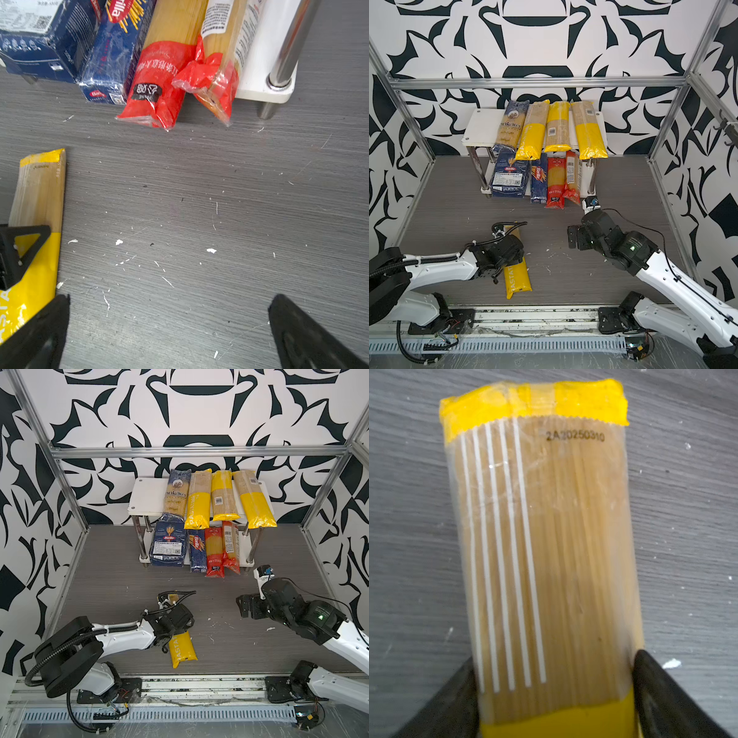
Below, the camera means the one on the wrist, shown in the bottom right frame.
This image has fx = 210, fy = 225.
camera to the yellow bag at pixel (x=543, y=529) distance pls 8.2 cm.
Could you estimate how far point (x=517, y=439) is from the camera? 8.1 cm.
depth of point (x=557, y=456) 8.2 cm.
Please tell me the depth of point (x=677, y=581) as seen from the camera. 12.2 cm.
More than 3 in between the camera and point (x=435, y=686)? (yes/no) Yes.
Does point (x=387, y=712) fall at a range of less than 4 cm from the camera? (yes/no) No.
